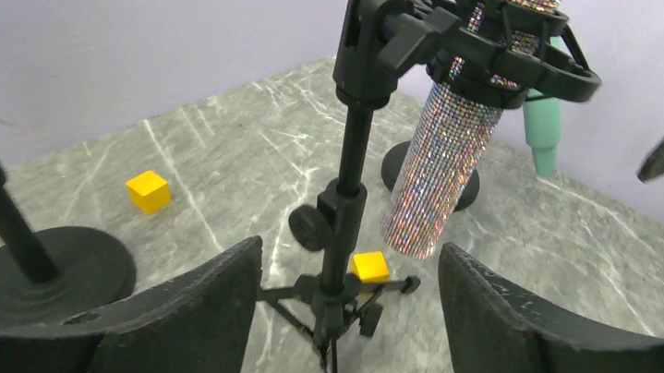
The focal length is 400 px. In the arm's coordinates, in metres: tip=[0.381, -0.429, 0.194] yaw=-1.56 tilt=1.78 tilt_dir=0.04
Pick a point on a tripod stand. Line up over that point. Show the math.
Tripod stand: at (345, 190)
Where the gripper would land: below the picture
Gap right in the picture ≈ -0.004 m
Gap up in the picture ≈ 0.038 m
Picture right, in the arm's axes = (cos(yaw), sin(yaw)) = (cos(-1.56), sin(-1.56)) = (0.011, -1.000)
Picture up, in the arm's axes = (-sin(yaw), cos(yaw)) = (1.000, 0.011)
Move = gap right · picture right + gap up · picture up = -0.004 · (0.011, -1.000) + 0.038 · (1.000, 0.011) = (0.038, 0.004) m
New position = tip + move = (0.381, -0.429) + (0.038, 0.004) = (0.419, -0.425) m
Distance to move = √(0.038² + 0.004²) = 0.038 m
Lined up before the move (within 0.02 m)? 0.038 ≥ 0.02, so no
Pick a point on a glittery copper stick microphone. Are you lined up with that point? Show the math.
Glittery copper stick microphone: at (442, 175)
Where the gripper would land: below the picture
Gap right in the picture ≈ 0.048 m
Gap up in the picture ≈ 0.070 m
Picture right, in the arm's axes = (cos(yaw), sin(yaw)) = (cos(-1.56), sin(-1.56)) = (0.011, -1.000)
Picture up, in the arm's axes = (-sin(yaw), cos(yaw)) = (1.000, 0.011)
Move = gap right · picture right + gap up · picture up = 0.048 · (0.011, -1.000) + 0.070 · (1.000, 0.011) = (0.071, -0.047) m
New position = tip + move = (0.381, -0.429) + (0.071, -0.047) = (0.452, -0.476) m
Distance to move = √(0.071² + (-0.047)²) = 0.085 m
Lined up (within 0.02 m)? 0.085 ≥ 0.02, so no
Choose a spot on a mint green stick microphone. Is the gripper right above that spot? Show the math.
Mint green stick microphone: at (542, 135)
Where the gripper would land: below the picture
Gap right in the picture ≈ 0.178 m
Gap up in the picture ≈ 0.226 m
Picture right, in the arm's axes = (cos(yaw), sin(yaw)) = (cos(-1.56), sin(-1.56)) = (0.011, -1.000)
Picture up, in the arm's axes = (-sin(yaw), cos(yaw)) = (1.000, 0.011)
Move = gap right · picture right + gap up · picture up = 0.178 · (0.011, -1.000) + 0.226 · (1.000, 0.011) = (0.228, -0.176) m
New position = tip + move = (0.381, -0.429) + (0.228, -0.176) = (0.609, -0.605) m
Distance to move = √(0.228² + (-0.176)²) = 0.288 m
Lined up (within 0.02 m)? 0.288 ≥ 0.02, so no
